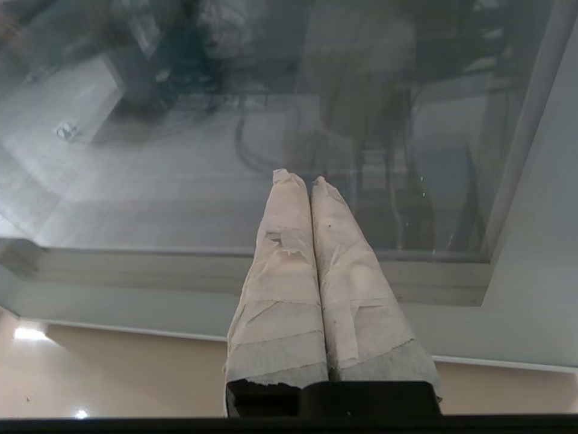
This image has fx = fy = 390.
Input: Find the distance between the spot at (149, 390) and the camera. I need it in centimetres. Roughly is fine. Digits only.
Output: 24
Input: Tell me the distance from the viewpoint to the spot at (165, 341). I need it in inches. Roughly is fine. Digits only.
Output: 10
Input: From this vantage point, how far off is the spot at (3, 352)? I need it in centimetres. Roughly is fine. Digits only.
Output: 28
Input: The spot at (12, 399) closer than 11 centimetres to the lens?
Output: nope
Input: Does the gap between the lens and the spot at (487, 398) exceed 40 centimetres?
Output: nope
